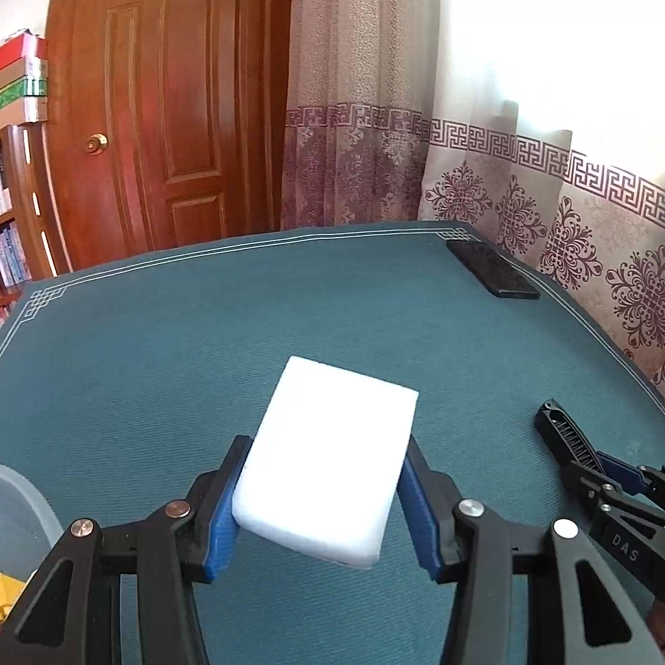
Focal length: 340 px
### Do you know how wide the white sponge located at (318, 479) is in m? Return JSON.
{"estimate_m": 0.043}

### how far the black phone located at (492, 270) from the white sponge located at (318, 479)
Use m. Return JSON.
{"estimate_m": 0.418}

### Which is the more distant of the white sponge located at (318, 479) and the black phone located at (492, 270)? Return JSON.
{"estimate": "black phone"}

